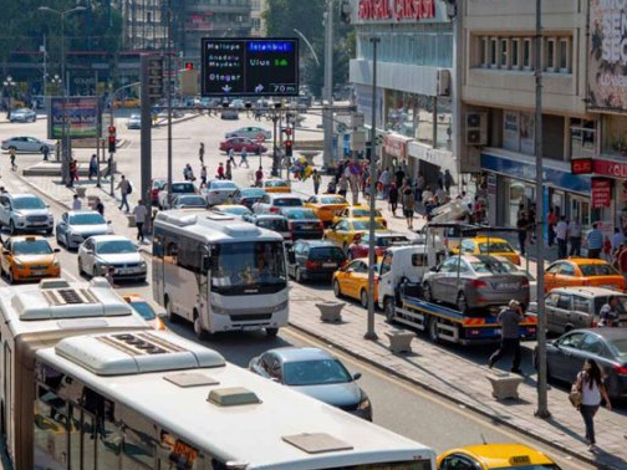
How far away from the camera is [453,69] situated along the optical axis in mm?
61784

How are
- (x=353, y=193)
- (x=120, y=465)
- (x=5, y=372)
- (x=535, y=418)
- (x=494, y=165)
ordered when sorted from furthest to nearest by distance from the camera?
(x=353, y=193) > (x=494, y=165) > (x=535, y=418) > (x=5, y=372) > (x=120, y=465)

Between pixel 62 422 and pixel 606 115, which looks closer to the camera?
pixel 62 422

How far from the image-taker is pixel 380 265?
4166 cm

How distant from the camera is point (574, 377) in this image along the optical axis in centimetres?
2949

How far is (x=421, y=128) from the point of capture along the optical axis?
229ft

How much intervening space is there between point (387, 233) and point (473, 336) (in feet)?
47.9

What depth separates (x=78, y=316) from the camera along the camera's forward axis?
21.5 meters

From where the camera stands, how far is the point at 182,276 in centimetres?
3684

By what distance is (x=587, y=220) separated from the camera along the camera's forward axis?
52.8 metres

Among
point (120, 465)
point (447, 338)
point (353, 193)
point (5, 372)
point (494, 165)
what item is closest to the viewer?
point (120, 465)

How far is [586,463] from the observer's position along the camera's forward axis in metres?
24.4

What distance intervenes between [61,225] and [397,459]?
43.2 m

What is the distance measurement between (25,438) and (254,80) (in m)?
43.6

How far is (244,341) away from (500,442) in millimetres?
11440

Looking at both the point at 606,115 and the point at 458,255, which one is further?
the point at 606,115

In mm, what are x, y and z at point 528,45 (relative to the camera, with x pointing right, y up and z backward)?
(7654, 6770, -54961)

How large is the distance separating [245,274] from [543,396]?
947 cm

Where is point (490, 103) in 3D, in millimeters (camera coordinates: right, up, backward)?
(6713, 4972, -58316)

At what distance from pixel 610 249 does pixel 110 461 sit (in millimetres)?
32842

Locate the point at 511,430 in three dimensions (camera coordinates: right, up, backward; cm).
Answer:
(343, -339, -2662)

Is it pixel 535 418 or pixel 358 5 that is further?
pixel 358 5

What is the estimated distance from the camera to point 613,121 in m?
49.8
